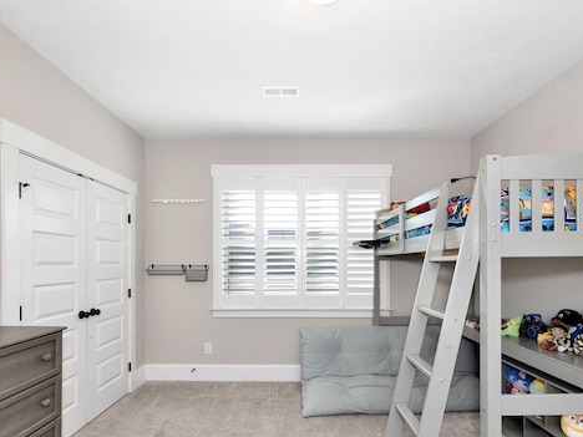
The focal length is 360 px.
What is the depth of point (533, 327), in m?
2.564
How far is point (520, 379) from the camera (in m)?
2.545
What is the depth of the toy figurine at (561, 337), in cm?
221.3
